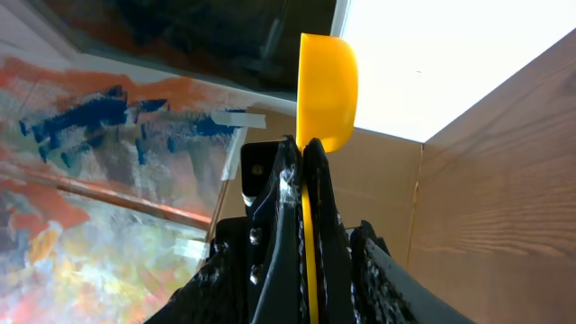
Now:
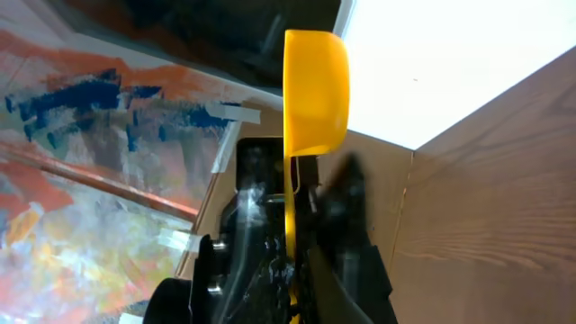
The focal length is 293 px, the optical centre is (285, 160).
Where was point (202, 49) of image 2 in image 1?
[203, 58]
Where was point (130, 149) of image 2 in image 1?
[141, 163]
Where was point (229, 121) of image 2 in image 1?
[235, 128]
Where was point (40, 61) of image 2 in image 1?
[50, 84]
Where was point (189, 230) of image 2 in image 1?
[203, 239]
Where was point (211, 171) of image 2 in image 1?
[221, 179]
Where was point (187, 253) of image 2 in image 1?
[203, 261]
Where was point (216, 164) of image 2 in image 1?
[225, 171]
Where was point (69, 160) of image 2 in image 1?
[83, 177]
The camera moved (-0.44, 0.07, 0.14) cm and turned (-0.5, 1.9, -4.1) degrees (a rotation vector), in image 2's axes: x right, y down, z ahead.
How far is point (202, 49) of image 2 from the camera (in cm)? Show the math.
Match in image 1: (203, 58)
Lens distortion: small
With the camera's turn undone = (203, 58) rotated by (0.5, -1.9, 4.1) degrees = (200, 48)
Parallax in x = 200 - 202 = -2 px, too small to triangulate
Estimated depth ~ 104.2 cm
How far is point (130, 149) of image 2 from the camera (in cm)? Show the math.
Match in image 1: (141, 163)
Lens distortion: small
With the camera's turn undone = (141, 163) rotated by (0.5, -1.9, 4.1) degrees = (129, 150)
Parallax in x = 129 - 130 = -1 px, too small to triangulate
Estimated depth ~ 93.7 cm
